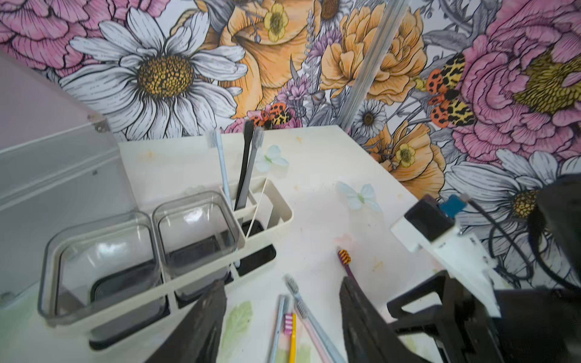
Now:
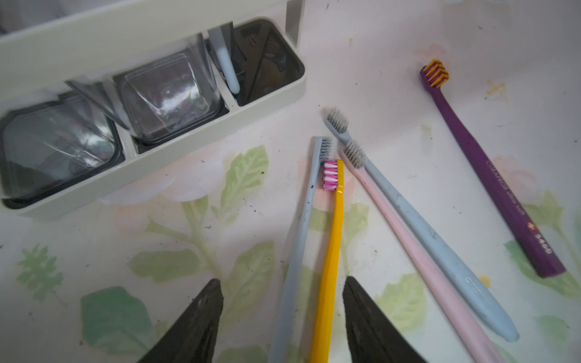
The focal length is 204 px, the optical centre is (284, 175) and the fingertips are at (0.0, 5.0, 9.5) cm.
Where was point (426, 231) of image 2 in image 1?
out of view
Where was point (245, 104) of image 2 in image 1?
[243, 275]
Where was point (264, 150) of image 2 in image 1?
[250, 304]
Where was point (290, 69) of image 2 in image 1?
[268, 252]
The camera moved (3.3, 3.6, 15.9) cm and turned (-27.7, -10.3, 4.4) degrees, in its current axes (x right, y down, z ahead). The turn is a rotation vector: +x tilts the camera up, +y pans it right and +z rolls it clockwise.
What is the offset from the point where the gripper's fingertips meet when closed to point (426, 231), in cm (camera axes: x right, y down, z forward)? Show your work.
Match in image 1: out of view, so can't triangulate
Estimated depth ≈ 14.6 cm
Right of the camera ≈ 10.2 cm
Down from the camera ≈ 3.7 cm
Offset = (right, down, depth) − fingertips = (10.2, 3.7, 14.6) − (0.0, 5.0, 9.5) = (10.2, -1.3, 5.1) cm
Would the fingertips close on that exact spot? no
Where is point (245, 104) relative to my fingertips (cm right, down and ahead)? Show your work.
Match in image 1: (243, 275)
Lens distortion: small, but non-square pixels can throw off triangulation
Estimated depth ≈ 16.0 cm
Right of the camera ≈ -3.0 cm
Down from the camera ≈ -5.2 cm
Offset = (right, down, depth) − fingertips = (-3.0, -5.2, 16.0) − (0.0, 5.0, 9.5) = (-3.0, -10.2, 6.5) cm
Would the fingertips close on that exact spot? no
